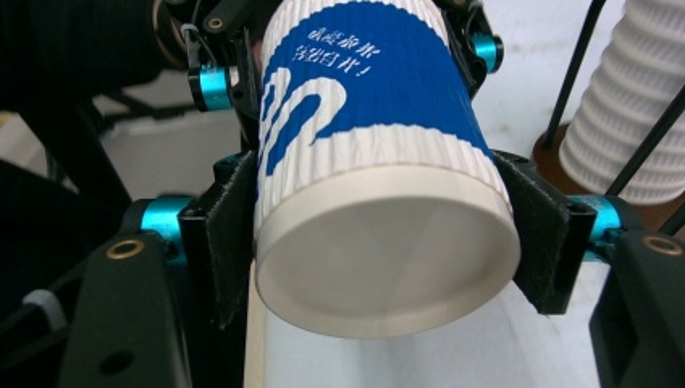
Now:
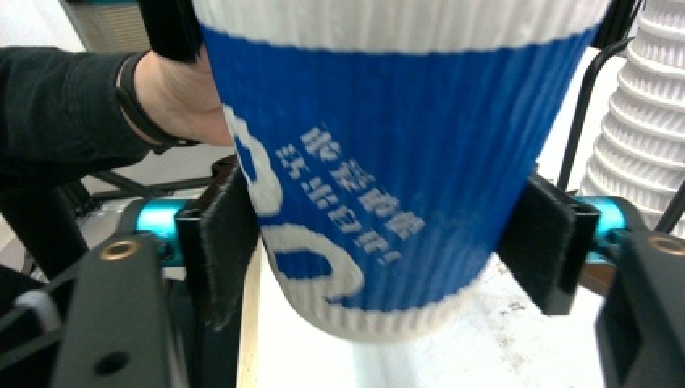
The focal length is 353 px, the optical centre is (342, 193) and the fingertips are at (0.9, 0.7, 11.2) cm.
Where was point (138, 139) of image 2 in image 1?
[159, 55]
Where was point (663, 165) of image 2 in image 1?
[648, 97]
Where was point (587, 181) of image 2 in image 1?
[581, 112]
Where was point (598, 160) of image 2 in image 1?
[593, 91]
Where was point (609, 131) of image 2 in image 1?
[609, 62]
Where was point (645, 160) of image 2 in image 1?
[635, 91]
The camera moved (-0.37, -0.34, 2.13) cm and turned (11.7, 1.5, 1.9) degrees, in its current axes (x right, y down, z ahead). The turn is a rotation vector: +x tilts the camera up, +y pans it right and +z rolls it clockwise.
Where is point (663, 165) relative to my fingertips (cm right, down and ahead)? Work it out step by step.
Match in image 1: (648, 97)
Lens distortion: small
With the camera's turn undone = (648, 97) rotated by (-11.7, -1.5, -1.9) degrees = (620, 163)
Shift in x = 620 - 663 = -43 px
Pixels from centre = 620 - 342 = 278 px
Depth = (focal length · move right - pixels from centre · move ahead) / shift = (353 · (-0.37) - 278 · 2.13) / (-43) = (-130.61 - 592.14) / (-43) = -722.75 / (-43) = 16.8 cm
Right of the camera ≈ 15.5 cm
Down from the camera ≈ -1.3 cm
From the fingertips = (right, down, depth) - fingertips = (15.5, -1.3, 16.8) - (0.9, 0.7, 11.2) = (14.6, -2.0, 5.6) cm
If I closed now, would that point be between the fingertips? no
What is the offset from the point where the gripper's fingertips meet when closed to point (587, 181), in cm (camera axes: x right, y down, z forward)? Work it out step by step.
Match in image 1: (581, 112)
Lens distortion: small
With the camera's turn undone = (581, 112) rotated by (-11.7, -1.5, -1.9) degrees = (560, 179)
Shift in x = 560 - 587 = -27 px
Pixels from centre = 560 - 342 = 218 px
Depth = (focal length · move right - pixels from centre · move ahead) / shift = (353 · (-0.37) - 218 · 2.13) / (-27) = (-130.61 - 464.34) / (-27) = -594.95 / (-27) = 22.0 cm
Right of the camera = (x - centre x) · depth / focal length = (587 - 342) · 22.0 / 353 = 15.3 cm
Down from the camera = (y - centre y) · depth / focal length = (181 - 193) · 22.0 / 353 = -0.7 cm
From the fingertips = (right, down, depth) - fingertips = (15.3, -0.7, 22.0) - (0.9, 0.7, 11.2) = (14.4, -1.4, 10.8) cm
If I closed now, would that point be between the fingertips? no
